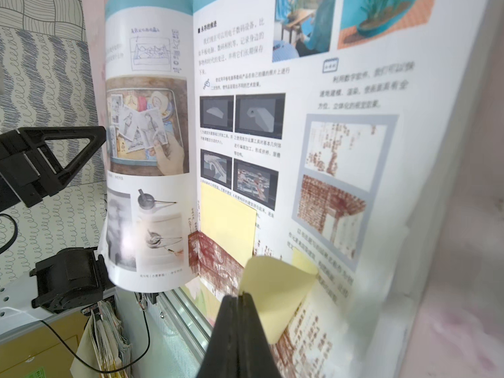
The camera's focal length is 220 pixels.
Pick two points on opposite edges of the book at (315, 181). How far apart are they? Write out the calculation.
Real size: about 24.5 cm
Edges: (107, 181), (453, 181)
Size in the image = 453 - 107 = 346 px
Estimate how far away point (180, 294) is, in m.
0.318
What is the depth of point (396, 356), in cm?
10.9
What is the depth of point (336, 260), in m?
0.124
